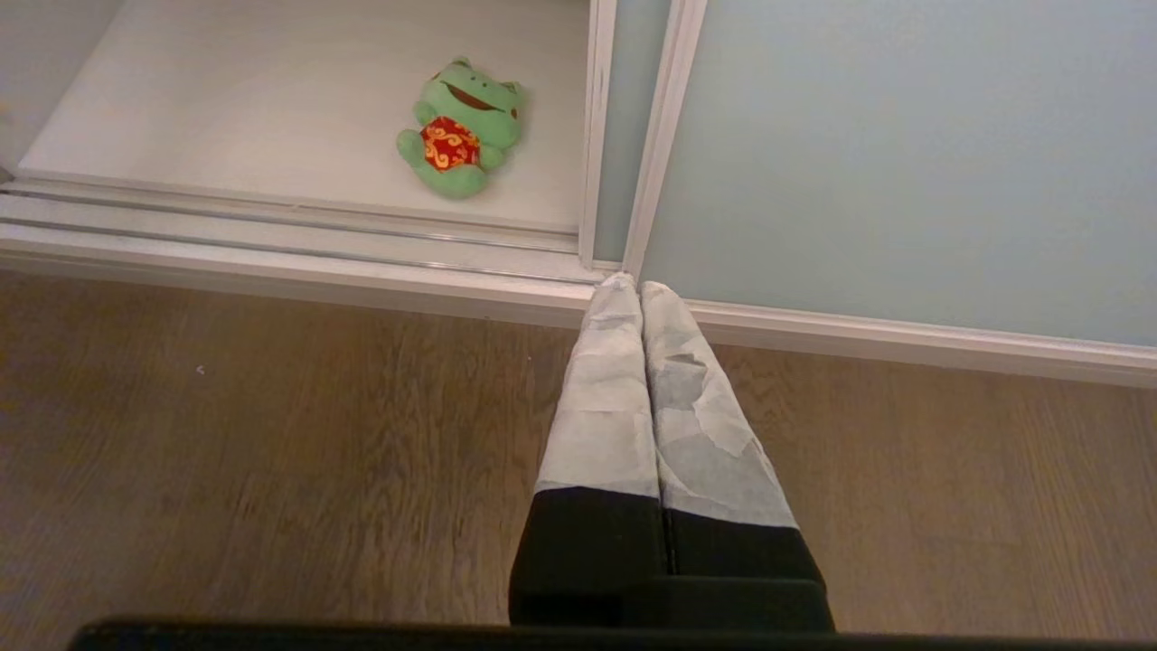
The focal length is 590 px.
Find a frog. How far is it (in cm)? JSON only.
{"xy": [467, 107], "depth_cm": 70.4}
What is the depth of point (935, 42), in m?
0.372
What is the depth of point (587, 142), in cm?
52.5
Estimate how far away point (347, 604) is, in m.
0.616
